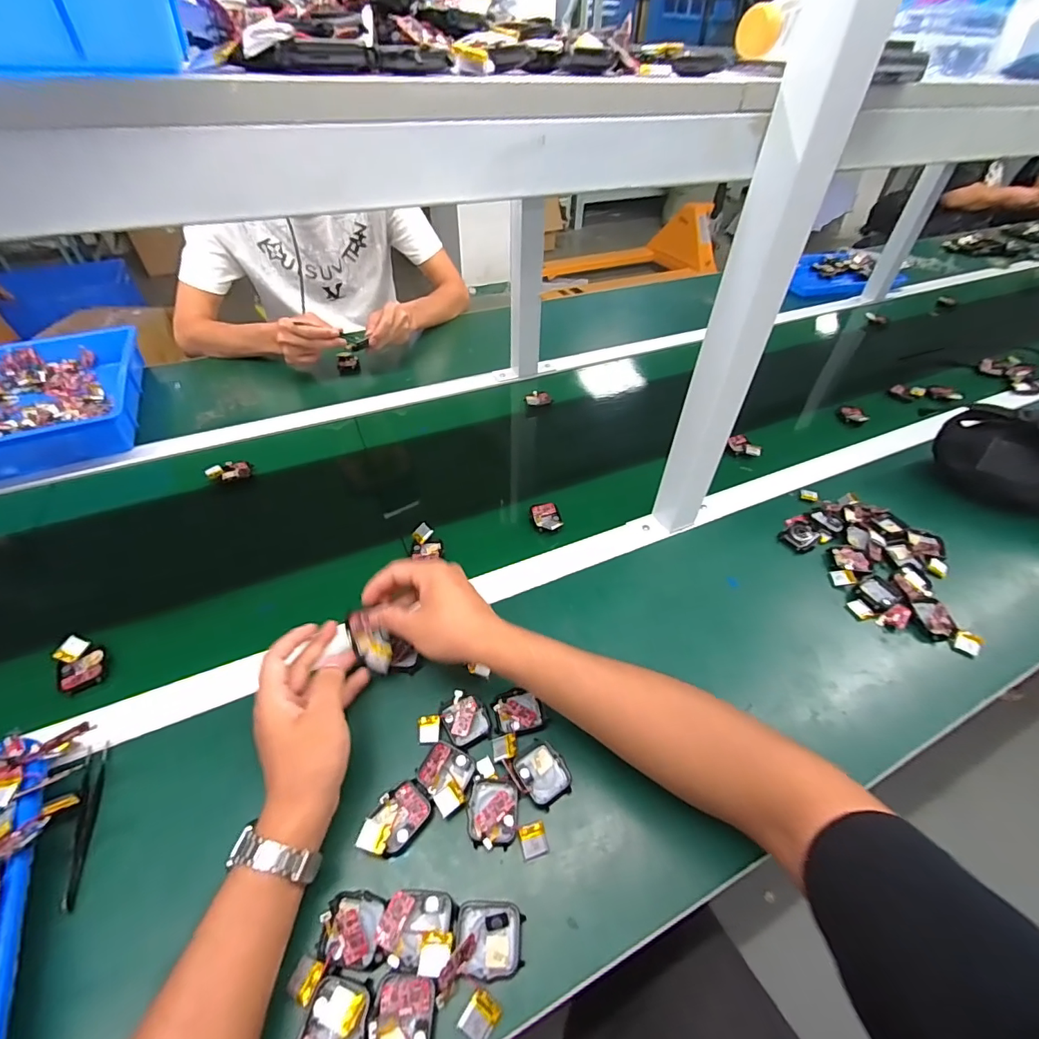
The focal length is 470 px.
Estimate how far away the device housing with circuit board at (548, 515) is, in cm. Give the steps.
Opposite edges: (529, 518), (562, 518)
Real size parallel to the image plane: about 4.2 cm
Size in pixels = 562 - 529 = 33 px
Distance from the camera = focal length * real size / size in pixels = 470 * 4.2 / 33 = 59.8 cm
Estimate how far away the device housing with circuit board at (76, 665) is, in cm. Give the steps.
Opposite edges: (72, 634), (72, 695)
Real size parallel to the image plane: about 5.8 cm
Size in pixels = 695 - 634 = 61 px
Distance from the camera = focal length * real size / size in pixels = 470 * 5.8 / 61 = 44.7 cm
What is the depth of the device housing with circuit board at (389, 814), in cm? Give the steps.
Opposite edges: (421, 788), (366, 853)
Real size parallel to the image plane: about 6.6 cm
Size in pixels = sqrt((421 - 366)^2 + (853 - 788)^2) = 85 px
Distance from the camera = focal length * real size / size in pixels = 470 * 6.6 / 85 = 36.5 cm
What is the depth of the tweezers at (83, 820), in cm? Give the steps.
Opposite edges: (97, 751), (67, 913)
Real size parallel to the image plane: about 12.8 cm
Size in pixels = sqrt((97 - 67)^2 + (913 - 751)^2) = 165 px
Distance from the camera = focal length * real size / size in pixels = 470 * 12.8 / 165 = 36.5 cm
